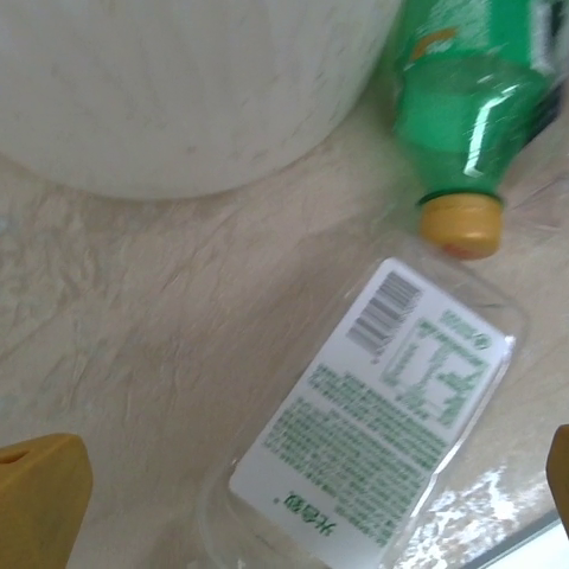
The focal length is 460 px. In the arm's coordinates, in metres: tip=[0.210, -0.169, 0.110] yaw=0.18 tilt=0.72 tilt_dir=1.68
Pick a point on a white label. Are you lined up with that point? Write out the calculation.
White label: at (377, 415)
Going straight down, the gripper lands at: (302, 433)
Gap right in the image ~ 0.023 m
Gap up in the image ~ 0.006 m
Image right, in the arm's axes = (cos(yaw), sin(yaw)) = (cos(0.18), sin(0.18)) = (0.984, 0.179)
Image up, in the arm's axes = (-sin(yaw), cos(yaw)) = (-0.179, 0.984)
Move = gap right * image right + gap up * image up = 0.023 * (0.984, 0.179) + 0.006 * (-0.179, 0.984) = (0.022, 0.010) m
Target = tip + move = (0.210, -0.169) + (0.022, 0.010) = (0.232, -0.159) m
Length of the move = sqrt(0.022**2 + 0.010**2) = 0.024 m
Lined up (within 0.02 m)? 0.024 >= 0.02, so no
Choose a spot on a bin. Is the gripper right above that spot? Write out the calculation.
Bin: at (151, 96)
Going straight down, the gripper lands at: (302, 433)
Gap right in the image ~ -0.042 m
Gap up in the image ~ 0.085 m
Image right, in the arm's axes = (cos(yaw), sin(yaw)) = (cos(0.18), sin(0.18)) = (0.984, 0.179)
Image up, in the arm's axes = (-sin(yaw), cos(yaw)) = (-0.179, 0.984)
Move = gap right * image right + gap up * image up = -0.042 * (0.984, 0.179) + 0.085 * (-0.179, 0.984) = (-0.057, 0.076) m
Target = tip + move = (0.210, -0.169) + (-0.057, 0.076) = (0.153, -0.093) m
Length of the move = sqrt((-0.057)**2 + 0.076**2) = 0.095 m
Lined up (within 0.02 m)? 0.095 >= 0.02, so no
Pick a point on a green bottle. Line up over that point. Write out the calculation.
Green bottle: at (475, 96)
Going straight down, the gripper lands at: (302, 433)
Gap right in the image ~ 0.060 m
Gap up in the image ~ 0.116 m
Image right, in the arm's axes = (cos(yaw), sin(yaw)) = (cos(0.18), sin(0.18)) = (0.984, 0.179)
Image up, in the arm's axes = (-sin(yaw), cos(yaw)) = (-0.179, 0.984)
Move = gap right * image right + gap up * image up = 0.060 * (0.984, 0.179) + 0.116 * (-0.179, 0.984) = (0.038, 0.125) m
Target = tip + move = (0.210, -0.169) + (0.038, 0.125) = (0.248, -0.044) m
Length of the move = sqrt(0.038**2 + 0.125**2) = 0.131 m
Lined up before the move (within 0.02 m)? 0.131 >= 0.02, so no
